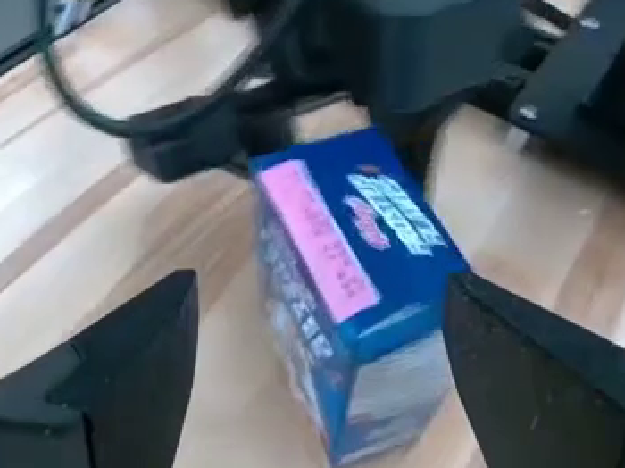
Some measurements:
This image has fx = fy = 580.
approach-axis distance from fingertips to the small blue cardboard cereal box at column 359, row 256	2.0 in
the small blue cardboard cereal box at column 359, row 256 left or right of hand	Right
